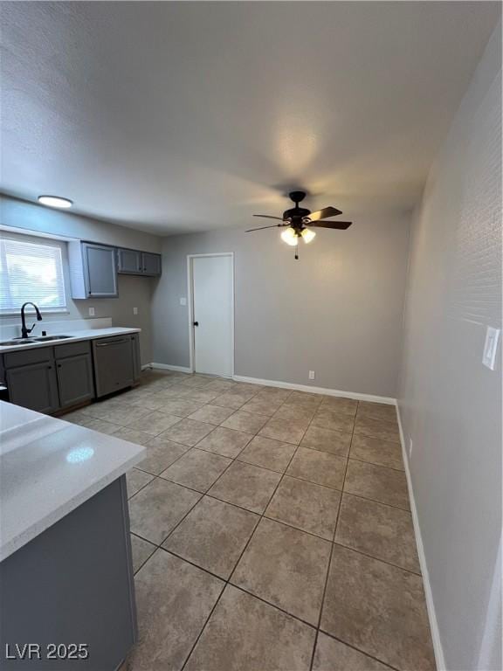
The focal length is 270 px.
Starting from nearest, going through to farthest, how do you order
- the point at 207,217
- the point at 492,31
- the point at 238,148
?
the point at 492,31
the point at 238,148
the point at 207,217

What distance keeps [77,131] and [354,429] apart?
11.2 ft

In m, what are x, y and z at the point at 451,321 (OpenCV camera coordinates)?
(0.98, -0.07, 1.31)

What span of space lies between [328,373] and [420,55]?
3172 mm

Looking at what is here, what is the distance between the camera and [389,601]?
50.4 inches

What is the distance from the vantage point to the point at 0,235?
3008 millimetres

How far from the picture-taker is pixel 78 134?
5.63ft

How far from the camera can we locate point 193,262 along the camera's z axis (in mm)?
4586

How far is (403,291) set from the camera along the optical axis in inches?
128

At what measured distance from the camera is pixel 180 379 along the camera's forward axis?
452 cm

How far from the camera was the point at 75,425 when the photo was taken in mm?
1168

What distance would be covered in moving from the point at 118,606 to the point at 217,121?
2.37 metres

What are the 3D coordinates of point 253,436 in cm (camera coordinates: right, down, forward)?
(2, 104, 274)

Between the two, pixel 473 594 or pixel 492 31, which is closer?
pixel 473 594

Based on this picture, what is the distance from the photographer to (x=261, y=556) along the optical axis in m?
1.50

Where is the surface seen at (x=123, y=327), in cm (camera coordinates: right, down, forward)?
(-218, -14, 454)

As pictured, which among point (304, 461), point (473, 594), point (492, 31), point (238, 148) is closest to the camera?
point (473, 594)

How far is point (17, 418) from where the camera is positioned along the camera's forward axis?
47.7 inches

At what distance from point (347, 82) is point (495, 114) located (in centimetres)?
67

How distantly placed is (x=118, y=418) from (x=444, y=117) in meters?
3.78

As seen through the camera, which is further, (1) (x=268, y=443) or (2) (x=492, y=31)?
(1) (x=268, y=443)

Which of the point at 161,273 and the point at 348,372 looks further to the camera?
the point at 161,273

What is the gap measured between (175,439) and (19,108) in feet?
8.71
